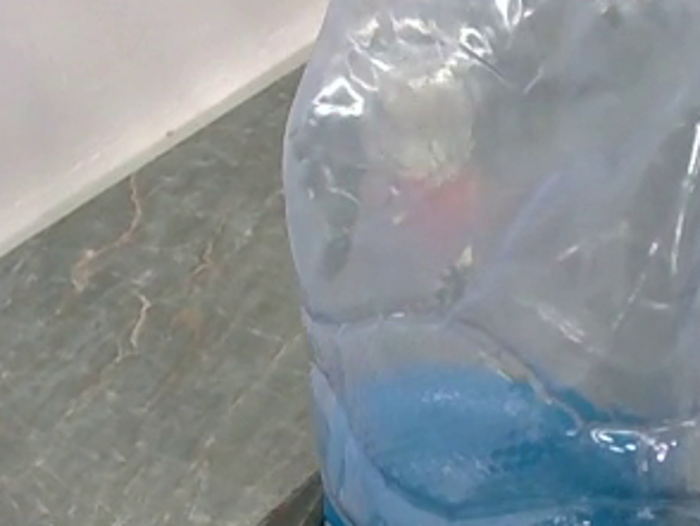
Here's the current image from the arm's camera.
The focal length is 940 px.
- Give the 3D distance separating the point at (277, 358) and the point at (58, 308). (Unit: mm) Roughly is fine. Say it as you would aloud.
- One hundred fifty-three millimetres.
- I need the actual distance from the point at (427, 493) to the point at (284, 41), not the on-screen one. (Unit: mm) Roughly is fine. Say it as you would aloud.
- Seven hundred twenty-six millimetres.
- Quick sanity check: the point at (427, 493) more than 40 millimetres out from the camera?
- Yep.
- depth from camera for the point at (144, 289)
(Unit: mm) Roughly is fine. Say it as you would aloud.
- Six hundred thirty-four millimetres.
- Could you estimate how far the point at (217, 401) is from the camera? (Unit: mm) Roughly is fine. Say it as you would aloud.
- Five hundred sixty-five millimetres.
